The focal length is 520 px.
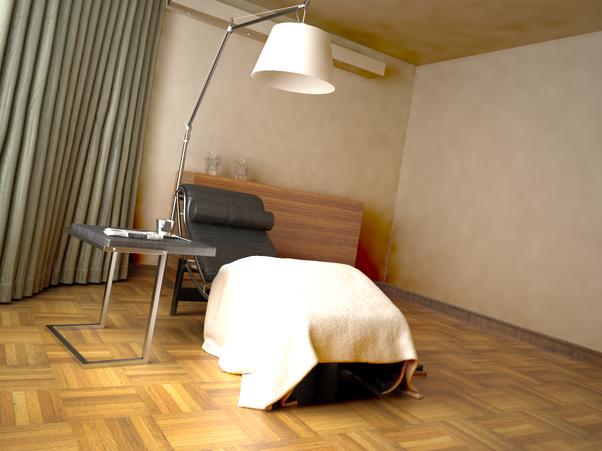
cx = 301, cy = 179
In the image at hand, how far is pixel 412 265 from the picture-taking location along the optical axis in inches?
207

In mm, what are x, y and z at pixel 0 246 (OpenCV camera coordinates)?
(-1557, 353, 2689)

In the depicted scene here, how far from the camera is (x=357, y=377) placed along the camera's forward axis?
8.23ft

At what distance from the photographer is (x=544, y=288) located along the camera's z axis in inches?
160

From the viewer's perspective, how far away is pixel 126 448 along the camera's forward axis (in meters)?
1.51

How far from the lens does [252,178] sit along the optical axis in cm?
469

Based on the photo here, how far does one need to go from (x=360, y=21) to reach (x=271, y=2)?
798 mm

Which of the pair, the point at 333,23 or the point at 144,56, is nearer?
the point at 144,56

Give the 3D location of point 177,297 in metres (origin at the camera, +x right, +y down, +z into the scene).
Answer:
(-0.74, 0.71, 3.11)

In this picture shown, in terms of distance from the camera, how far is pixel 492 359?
10.9 ft

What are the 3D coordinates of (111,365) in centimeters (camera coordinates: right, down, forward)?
(-78, 77, 214)

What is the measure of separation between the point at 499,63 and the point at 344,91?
1.46 m

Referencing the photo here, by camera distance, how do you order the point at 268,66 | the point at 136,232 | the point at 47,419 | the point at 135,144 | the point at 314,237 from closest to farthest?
the point at 47,419, the point at 136,232, the point at 268,66, the point at 135,144, the point at 314,237

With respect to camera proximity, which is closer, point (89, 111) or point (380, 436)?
point (380, 436)

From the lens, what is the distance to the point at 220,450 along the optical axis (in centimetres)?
160

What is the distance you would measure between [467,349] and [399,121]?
274 cm

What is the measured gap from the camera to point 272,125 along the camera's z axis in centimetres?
478

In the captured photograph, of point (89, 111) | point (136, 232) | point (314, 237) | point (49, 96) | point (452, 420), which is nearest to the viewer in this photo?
point (452, 420)

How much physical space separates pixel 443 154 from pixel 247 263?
3265 millimetres

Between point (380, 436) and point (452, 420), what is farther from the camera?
point (452, 420)

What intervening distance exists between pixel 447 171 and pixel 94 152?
324 cm

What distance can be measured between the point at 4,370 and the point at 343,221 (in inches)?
125

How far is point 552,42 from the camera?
14.2ft
